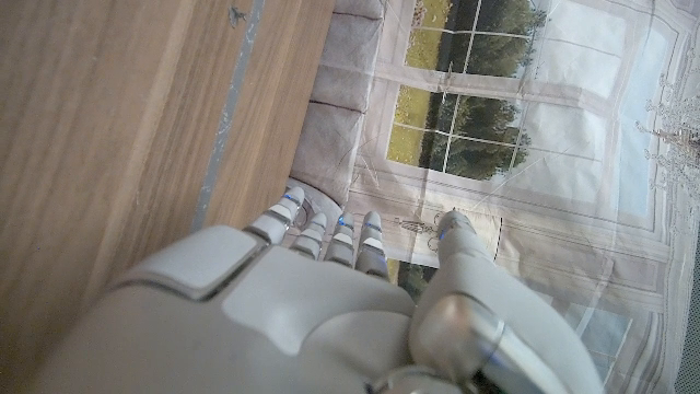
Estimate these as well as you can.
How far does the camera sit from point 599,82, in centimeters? 47.3 centimeters
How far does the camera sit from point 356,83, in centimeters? 51.9 centimeters
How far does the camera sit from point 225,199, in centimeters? 27.4 centimeters
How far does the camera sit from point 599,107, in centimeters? 47.5 centimeters
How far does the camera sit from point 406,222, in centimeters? 52.4 centimeters
